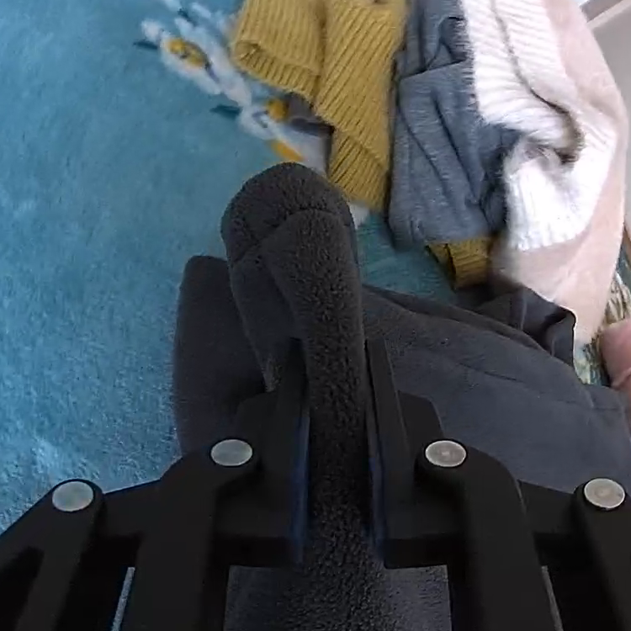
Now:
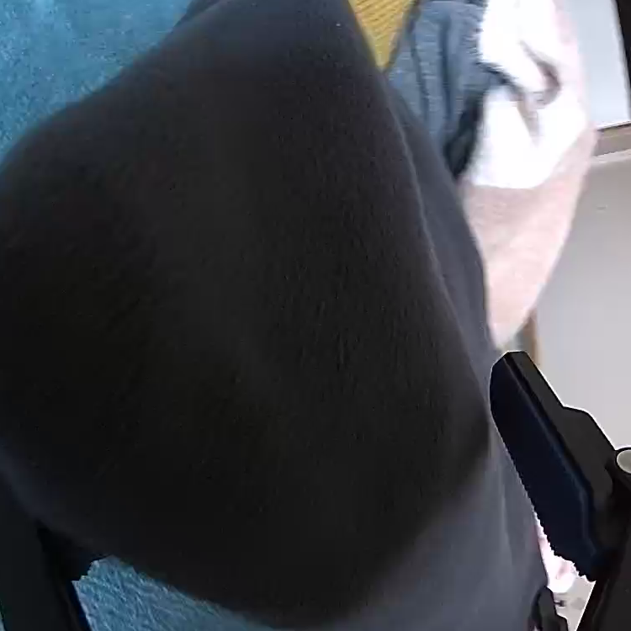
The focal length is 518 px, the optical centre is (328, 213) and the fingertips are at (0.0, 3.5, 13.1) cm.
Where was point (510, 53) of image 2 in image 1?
[515, 106]
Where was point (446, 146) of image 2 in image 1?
[479, 208]
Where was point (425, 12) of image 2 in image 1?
[408, 87]
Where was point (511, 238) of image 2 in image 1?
[572, 262]
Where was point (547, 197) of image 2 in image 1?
[596, 227]
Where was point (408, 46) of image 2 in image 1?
[404, 130]
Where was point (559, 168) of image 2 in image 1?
[600, 201]
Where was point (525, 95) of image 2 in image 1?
[545, 149]
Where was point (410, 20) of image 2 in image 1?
[396, 96]
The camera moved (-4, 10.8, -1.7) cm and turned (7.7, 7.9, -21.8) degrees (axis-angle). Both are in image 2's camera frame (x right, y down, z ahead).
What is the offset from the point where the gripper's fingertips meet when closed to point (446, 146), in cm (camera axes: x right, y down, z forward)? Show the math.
Match in image 1: (479, 208)
Lens distortion: small
Without the rotation = (479, 208) rotated by (-7.7, -7.9, 21.8) degrees = (385, 318)
Parallax in y = 318 - 146 = 172 px
Pixels from centre = 318 - 213 = 105 px
Depth = (focal length * move down - pixels from centre * move ahead) / parallax = (518 * 10.8 - 105 * (-1.7)) / 172 = (5594.4 - (-178.5)) / 172 = 5772.9 / 172 = 33.6 cm
Right of the camera ~ 7.8 cm
Down from the camera ~ -4.4 cm
Offset = (right, down, depth) - fingertips = (7.8, -4.4, 33.6) - (0.0, 3.5, 13.1) = (7.8, -7.9, 20.5) cm
Would the fingertips close on that exact spot? no
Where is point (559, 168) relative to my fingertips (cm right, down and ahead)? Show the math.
Match in image 1: (600, 201)
Lens distortion: large, but it mostly cancels out here
Without the rotation = (600, 201) rotated by (-7.7, -7.9, 21.8) degrees = (493, 353)
Parallax in y = 353 - 168 = 185 px
Pixels from centre = 353 - 213 = 140 px
Depth = (focal length * move down - pixels from centre * move ahead) / parallax = (518 * 10.8 - 140 * (-1.7)) / 185 = (5594.4 - (-238)) / 185 = 5832.4 / 185 = 31.5 cm
Right of the camera ~ 15.2 cm
Down from the camera ~ -3.0 cm
Offset = (right, down, depth) - fingertips = (15.2, -3.0, 31.5) - (0.0, 3.5, 13.1) = (15.2, -6.5, 18.4) cm
Would the fingertips close on that exact spot? no
